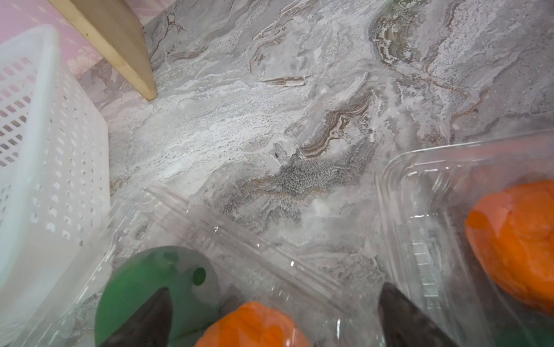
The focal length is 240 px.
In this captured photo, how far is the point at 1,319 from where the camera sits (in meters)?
0.147

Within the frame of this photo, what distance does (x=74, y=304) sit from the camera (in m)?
0.219

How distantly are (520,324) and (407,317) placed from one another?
0.388ft

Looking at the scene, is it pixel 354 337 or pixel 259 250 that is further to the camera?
pixel 259 250

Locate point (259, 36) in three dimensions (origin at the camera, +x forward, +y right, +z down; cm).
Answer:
(30.6, -2.3, -16.6)

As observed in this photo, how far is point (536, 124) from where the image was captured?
7.01 inches

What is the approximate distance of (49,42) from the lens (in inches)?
8.26

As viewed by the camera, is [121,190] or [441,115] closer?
[441,115]

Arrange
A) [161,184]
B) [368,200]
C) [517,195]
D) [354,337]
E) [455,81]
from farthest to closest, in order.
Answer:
1. [161,184]
2. [455,81]
3. [368,200]
4. [354,337]
5. [517,195]

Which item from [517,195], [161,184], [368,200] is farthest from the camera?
[161,184]

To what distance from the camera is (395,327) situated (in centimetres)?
8.7

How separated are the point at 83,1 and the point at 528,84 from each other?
1.331 ft

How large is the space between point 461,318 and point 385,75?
0.616 ft

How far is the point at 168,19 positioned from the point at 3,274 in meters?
0.401

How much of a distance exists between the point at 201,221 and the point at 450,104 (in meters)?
0.233

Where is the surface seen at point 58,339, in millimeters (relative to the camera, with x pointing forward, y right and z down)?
(209, -180, 127)

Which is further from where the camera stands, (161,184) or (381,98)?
(161,184)

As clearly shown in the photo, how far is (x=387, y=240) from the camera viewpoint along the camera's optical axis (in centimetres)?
17.4

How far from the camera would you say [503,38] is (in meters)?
0.214

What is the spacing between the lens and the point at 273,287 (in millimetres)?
181

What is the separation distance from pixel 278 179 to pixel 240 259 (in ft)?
0.223

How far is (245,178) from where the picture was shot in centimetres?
22.5

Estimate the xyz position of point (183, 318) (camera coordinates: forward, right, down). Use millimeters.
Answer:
(140, -52, 74)
